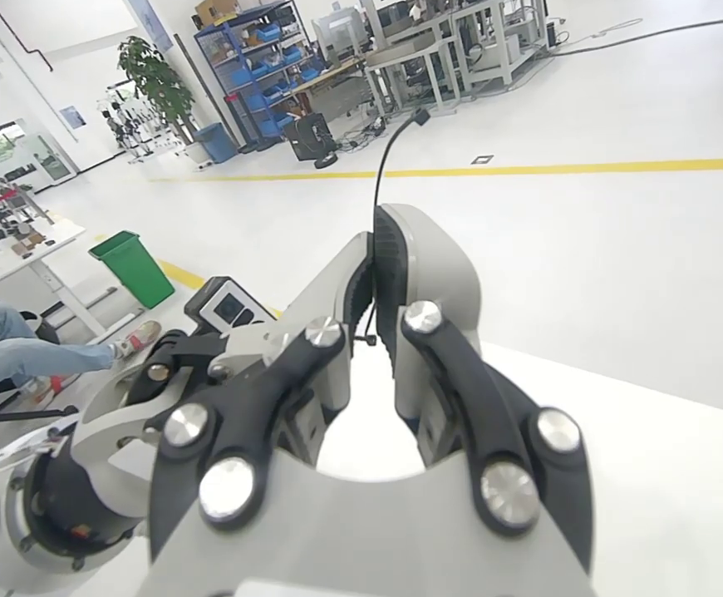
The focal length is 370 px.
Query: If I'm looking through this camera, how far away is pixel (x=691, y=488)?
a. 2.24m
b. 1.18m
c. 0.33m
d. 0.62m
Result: c. 0.33m
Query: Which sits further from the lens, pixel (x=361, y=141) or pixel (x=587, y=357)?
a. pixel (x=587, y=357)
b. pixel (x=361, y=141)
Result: b. pixel (x=361, y=141)
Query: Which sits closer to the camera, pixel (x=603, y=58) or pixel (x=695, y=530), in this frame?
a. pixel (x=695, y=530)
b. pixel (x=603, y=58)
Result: a. pixel (x=695, y=530)
